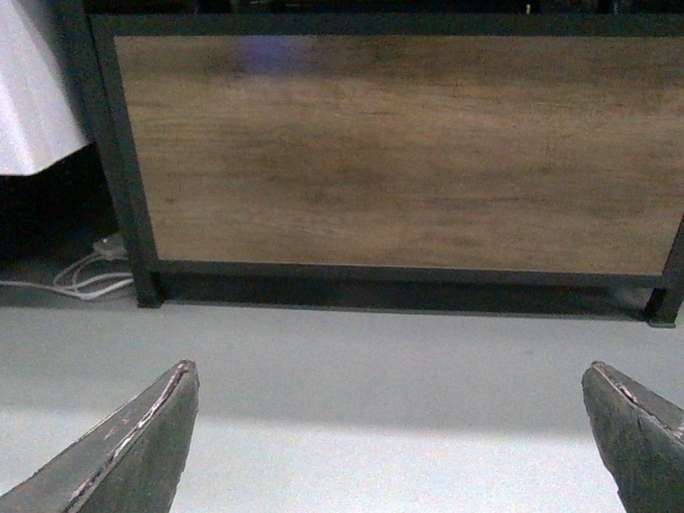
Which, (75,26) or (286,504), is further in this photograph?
(75,26)

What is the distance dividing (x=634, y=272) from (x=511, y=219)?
26.9cm

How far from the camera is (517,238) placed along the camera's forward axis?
2.866 feet

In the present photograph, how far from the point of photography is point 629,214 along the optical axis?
0.834 m

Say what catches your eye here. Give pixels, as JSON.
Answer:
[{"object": "grey floor", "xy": [360, 385]}]

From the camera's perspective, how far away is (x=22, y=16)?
73.8cm

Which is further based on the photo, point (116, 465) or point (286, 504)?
point (286, 504)

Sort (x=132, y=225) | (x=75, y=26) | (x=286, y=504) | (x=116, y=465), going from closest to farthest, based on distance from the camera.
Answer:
(x=116, y=465) < (x=286, y=504) < (x=75, y=26) < (x=132, y=225)

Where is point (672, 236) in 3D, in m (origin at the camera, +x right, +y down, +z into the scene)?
(0.598, -0.037, 0.848)

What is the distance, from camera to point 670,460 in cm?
7.5

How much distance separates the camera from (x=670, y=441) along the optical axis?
7.4cm

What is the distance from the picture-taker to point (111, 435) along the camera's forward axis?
0.074m

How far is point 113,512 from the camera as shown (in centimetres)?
7.0

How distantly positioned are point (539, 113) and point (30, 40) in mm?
811

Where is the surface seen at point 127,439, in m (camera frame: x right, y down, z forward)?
(-0.034, 0.029, 0.074)

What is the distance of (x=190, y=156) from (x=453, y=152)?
0.455m

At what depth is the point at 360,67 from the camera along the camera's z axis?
750 millimetres

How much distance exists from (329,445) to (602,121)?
670 mm
